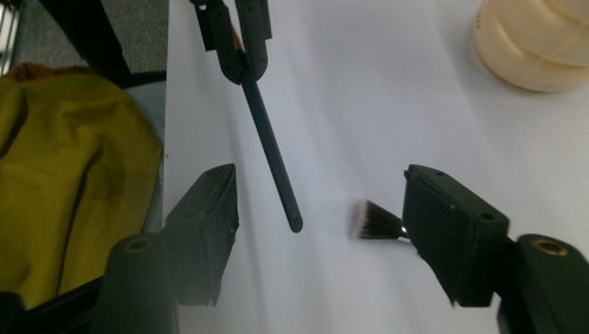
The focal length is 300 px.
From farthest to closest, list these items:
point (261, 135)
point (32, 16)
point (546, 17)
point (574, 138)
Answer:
point (32, 16) > point (574, 138) > point (546, 17) > point (261, 135)

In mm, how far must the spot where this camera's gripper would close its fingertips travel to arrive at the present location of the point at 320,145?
122

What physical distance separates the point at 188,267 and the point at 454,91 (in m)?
0.25

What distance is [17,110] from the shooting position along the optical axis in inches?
11.33

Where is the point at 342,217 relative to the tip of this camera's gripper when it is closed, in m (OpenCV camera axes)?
(0.025, 0.030, 0.101)

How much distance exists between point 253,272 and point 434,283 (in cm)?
12.0

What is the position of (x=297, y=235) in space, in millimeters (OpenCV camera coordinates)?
(3, 49, 210)

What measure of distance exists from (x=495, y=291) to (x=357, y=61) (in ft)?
0.72

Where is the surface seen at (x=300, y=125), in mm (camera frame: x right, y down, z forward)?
(5, -31, 238)

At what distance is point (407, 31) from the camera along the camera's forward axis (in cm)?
26.6

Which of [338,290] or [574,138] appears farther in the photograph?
[574,138]

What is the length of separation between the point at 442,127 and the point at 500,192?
0.06 metres

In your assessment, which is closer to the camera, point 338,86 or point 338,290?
point 338,290

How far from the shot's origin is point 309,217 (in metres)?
0.21

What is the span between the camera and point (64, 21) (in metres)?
0.41

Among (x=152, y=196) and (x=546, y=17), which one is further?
(x=152, y=196)

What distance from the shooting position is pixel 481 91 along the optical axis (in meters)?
0.24

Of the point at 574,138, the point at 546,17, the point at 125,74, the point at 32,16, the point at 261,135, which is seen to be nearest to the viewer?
the point at 261,135

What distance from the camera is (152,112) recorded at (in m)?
0.34

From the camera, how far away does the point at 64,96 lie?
1.139 feet

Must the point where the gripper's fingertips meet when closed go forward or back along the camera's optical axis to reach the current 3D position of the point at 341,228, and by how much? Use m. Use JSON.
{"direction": "forward", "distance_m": 0.099}

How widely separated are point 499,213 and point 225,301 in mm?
176

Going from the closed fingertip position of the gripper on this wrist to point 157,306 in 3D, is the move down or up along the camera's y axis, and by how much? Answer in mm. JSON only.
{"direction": "down", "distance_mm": 17}

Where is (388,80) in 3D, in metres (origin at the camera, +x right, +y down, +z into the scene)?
(0.078, -0.071, 0.250)

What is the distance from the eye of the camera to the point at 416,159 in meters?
0.23

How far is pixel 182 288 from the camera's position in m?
0.07

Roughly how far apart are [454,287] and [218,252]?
6.0 centimetres
